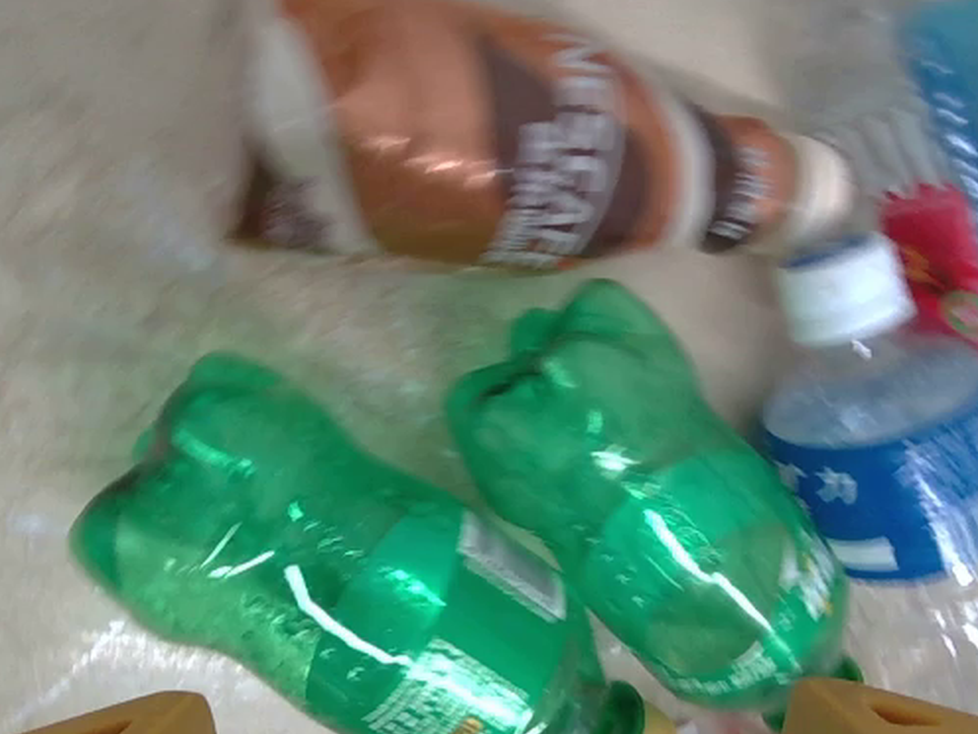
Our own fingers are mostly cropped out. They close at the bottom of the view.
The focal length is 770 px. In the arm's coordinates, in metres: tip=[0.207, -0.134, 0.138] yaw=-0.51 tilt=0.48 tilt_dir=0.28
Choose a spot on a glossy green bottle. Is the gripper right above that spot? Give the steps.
Glossy green bottle: at (357, 602)
Where the gripper would land: (377, 565)
Error right in the image ≈ -0.004 m
Error up in the image ≈ -0.007 m
Image right, in the arm's axes = (cos(yaw), sin(yaw)) = (cos(-0.51), sin(-0.51)) = (0.873, -0.488)
Image up, in the arm's axes = (-sin(yaw), cos(yaw)) = (0.488, 0.873)
Move = error right × image right + error up × image up = -0.004 × (0.873, -0.488) + (-0.007) × (0.488, 0.873) = (-0.007, -0.004) m
Goal = tip + move = (0.207, -0.134) + (-0.007, -0.004) = (0.200, -0.138) m
Distance to move = √((-0.007)² + (-0.004)²) = 0.008 m
Lined up (within 0.02 m)? 0.008 < 0.02, so yes
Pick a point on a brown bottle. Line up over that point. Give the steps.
Brown bottle: at (495, 158)
Where the gripper would land: (377, 565)
Error right in the image ≈ 0.023 m
Error up in the image ≈ 0.082 m
Image right, in the arm's axes = (cos(yaw), sin(yaw)) = (cos(-0.51), sin(-0.51)) = (0.873, -0.488)
Image up, in the arm's axes = (-sin(yaw), cos(yaw)) = (0.488, 0.873)
Move = error right × image right + error up × image up = 0.023 × (0.873, -0.488) + 0.082 × (0.488, 0.873) = (0.060, 0.060) m
Goal = tip + move = (0.207, -0.134) + (0.060, 0.060) = (0.267, -0.074) m
Distance to move = √(0.060² + 0.060²) = 0.085 m
Already lined up (within 0.02 m)? 0.085 ≥ 0.02, so no
